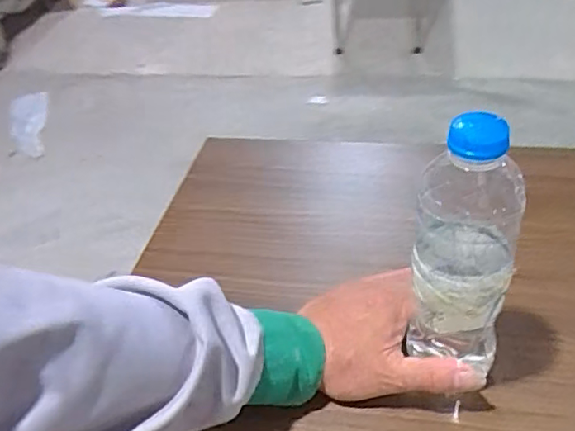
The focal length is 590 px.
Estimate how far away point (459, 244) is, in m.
0.352
